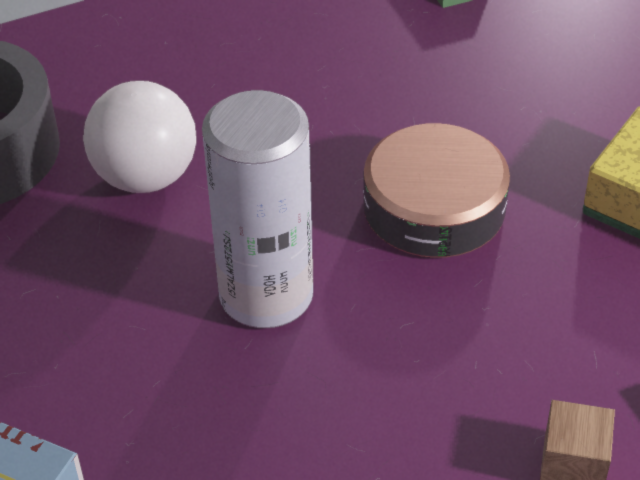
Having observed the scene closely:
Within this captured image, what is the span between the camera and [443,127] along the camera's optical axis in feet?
2.692

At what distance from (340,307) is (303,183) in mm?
104

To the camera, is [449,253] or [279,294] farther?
[449,253]

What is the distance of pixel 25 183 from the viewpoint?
83.3 cm

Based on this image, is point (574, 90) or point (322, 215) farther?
point (574, 90)

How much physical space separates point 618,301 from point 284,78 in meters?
0.274

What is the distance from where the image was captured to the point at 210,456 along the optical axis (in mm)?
704

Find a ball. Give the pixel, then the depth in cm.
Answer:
[139, 136], 78.8 cm

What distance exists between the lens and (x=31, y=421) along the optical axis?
720 mm

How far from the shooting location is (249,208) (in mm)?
688

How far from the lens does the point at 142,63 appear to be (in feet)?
3.018

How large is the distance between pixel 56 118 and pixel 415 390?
0.312 m

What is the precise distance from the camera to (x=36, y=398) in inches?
28.76

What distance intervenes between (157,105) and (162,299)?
0.113 metres

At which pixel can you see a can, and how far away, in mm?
[435,190], 784 mm

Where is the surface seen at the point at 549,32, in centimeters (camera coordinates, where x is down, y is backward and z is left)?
(-14.2, -93.7, -15.7)

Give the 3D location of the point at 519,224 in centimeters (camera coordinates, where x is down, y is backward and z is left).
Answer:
(-0.9, -81.3, -11.8)

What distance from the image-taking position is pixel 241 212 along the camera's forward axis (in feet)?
2.267

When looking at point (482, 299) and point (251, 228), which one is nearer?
point (251, 228)
